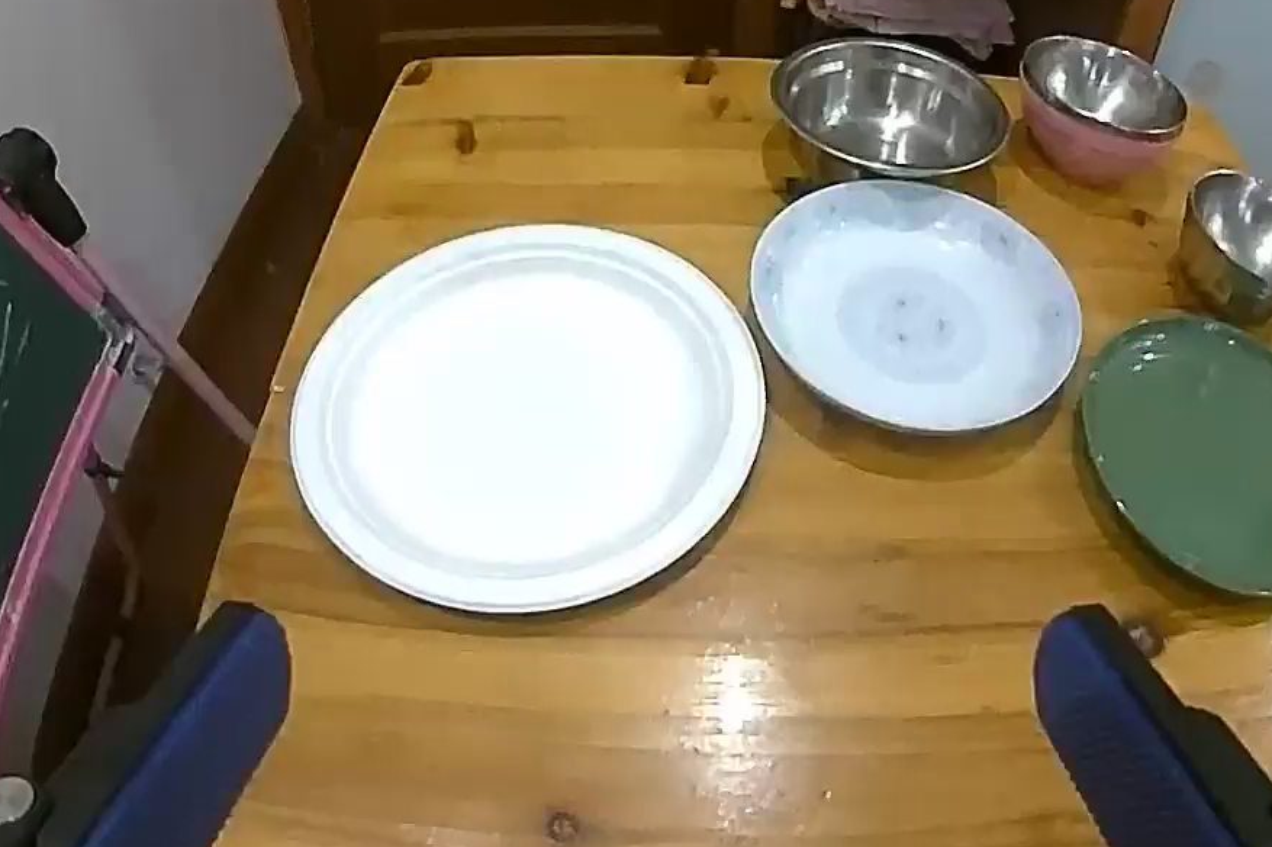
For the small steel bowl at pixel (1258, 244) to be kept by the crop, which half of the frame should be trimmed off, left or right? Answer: left
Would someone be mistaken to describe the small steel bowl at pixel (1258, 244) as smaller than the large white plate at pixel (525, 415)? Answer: no
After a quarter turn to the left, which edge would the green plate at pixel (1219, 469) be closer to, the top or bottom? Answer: top
